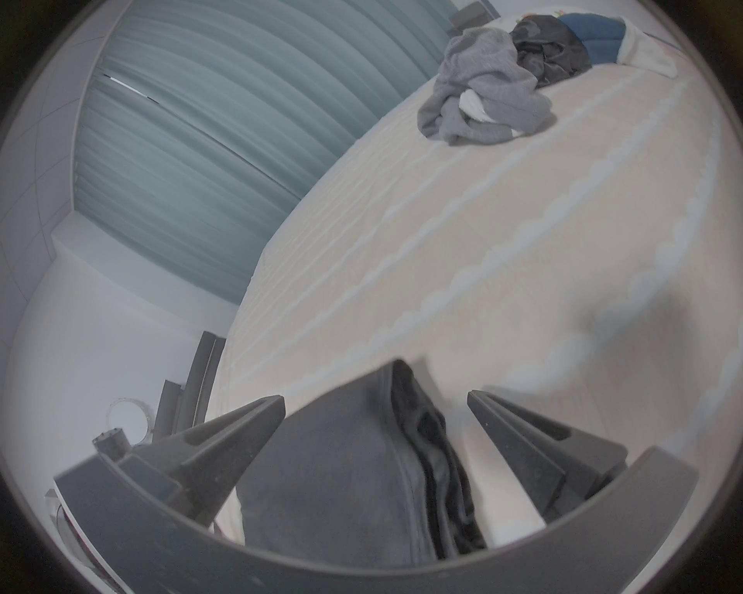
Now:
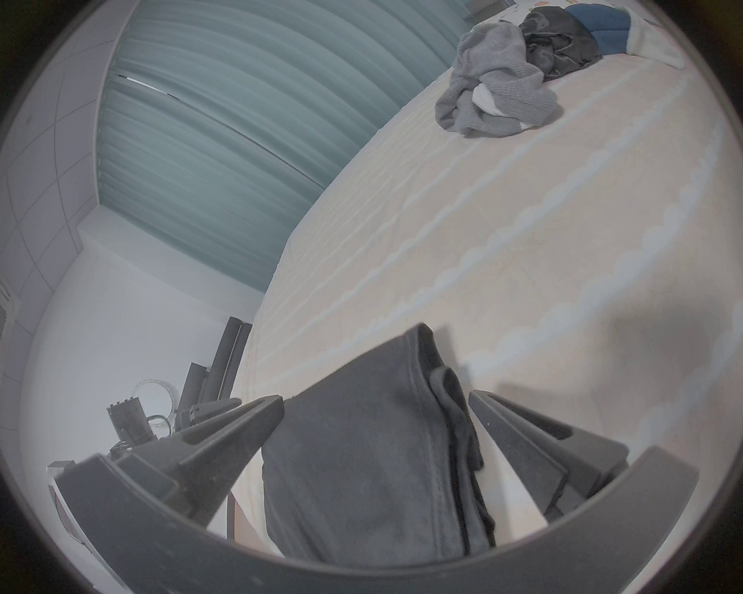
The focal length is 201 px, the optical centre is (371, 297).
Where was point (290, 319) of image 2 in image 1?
[262, 339]
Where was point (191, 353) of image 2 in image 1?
[165, 371]
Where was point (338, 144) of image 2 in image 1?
[315, 154]
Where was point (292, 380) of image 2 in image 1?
hidden
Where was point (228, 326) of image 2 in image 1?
[202, 341]
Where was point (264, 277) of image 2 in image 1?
[238, 290]
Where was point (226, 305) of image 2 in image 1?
[200, 319]
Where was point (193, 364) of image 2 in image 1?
[167, 382]
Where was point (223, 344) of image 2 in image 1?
[196, 361]
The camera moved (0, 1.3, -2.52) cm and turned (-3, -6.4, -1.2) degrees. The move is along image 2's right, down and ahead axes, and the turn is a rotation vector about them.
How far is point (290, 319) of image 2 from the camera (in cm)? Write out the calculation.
In image 1: (262, 339)
Lens distortion: too large to triangulate
Depth ≈ 45.2 cm
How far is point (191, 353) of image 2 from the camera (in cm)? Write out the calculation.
In image 1: (165, 371)
Lens distortion: too large to triangulate
Depth ≈ 179.9 cm
